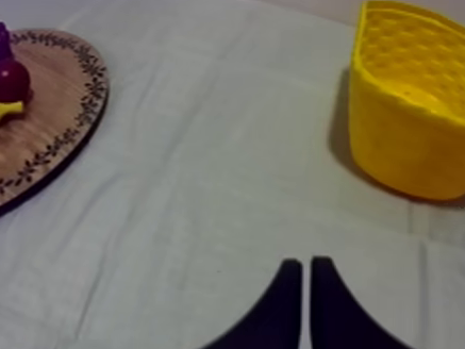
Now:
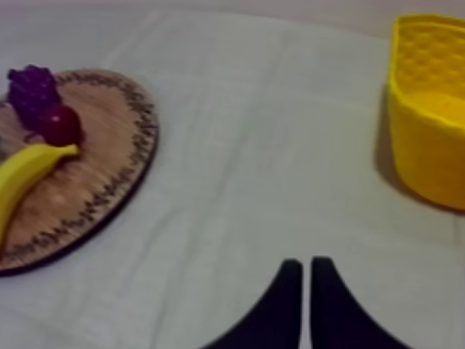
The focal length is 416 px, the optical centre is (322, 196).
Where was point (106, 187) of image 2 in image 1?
[49, 147]
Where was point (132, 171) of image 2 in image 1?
[77, 133]
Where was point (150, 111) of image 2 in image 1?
[102, 74]
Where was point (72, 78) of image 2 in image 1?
[27, 37]
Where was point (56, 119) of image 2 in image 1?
[6, 74]
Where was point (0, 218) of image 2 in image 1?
out of view
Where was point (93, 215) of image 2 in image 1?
[31, 175]
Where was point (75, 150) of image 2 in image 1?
[20, 108]
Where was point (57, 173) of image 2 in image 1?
[0, 131]
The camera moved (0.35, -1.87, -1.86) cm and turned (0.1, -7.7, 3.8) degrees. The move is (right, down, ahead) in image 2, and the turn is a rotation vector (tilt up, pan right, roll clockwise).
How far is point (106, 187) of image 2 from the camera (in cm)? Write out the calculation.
Match in image 1: (49, 147)
Lens distortion: too large to triangulate
Depth by eye ≈ 34.5 cm
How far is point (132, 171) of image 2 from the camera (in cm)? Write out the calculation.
Match in image 1: (77, 133)
Lens distortion: too large to triangulate
Depth by eye ≈ 35.7 cm
